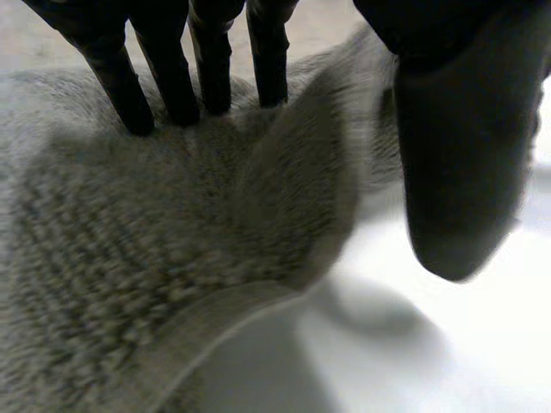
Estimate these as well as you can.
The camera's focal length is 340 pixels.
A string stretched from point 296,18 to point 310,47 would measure 2.5 inches.
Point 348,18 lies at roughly 28.3 inches from the camera.
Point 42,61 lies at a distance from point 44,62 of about 0.1 inches.
